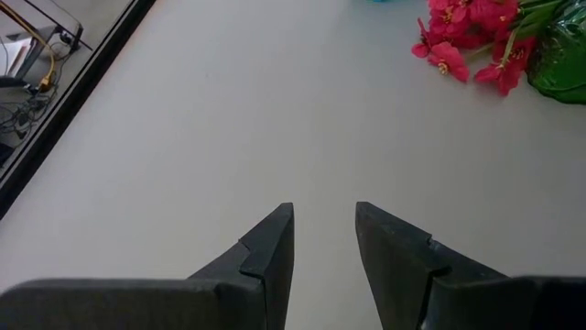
Query: Is the blossoms at (x=462, y=37) higher or lower than the gripper's aim point in the wrist camera, and by what distance? Answer in centimetres.
Result: 7.4 cm up
Query: Work out how far left or right the blossoms at (x=462, y=37) is from the claw. Answer in centimetres.
Result: 12.5 cm to the right
Query: How far does the TCP still need to travel forward to reach the level of the blossoms at (x=462, y=37)? Answer in centimetres.
Result: about 16.3 cm
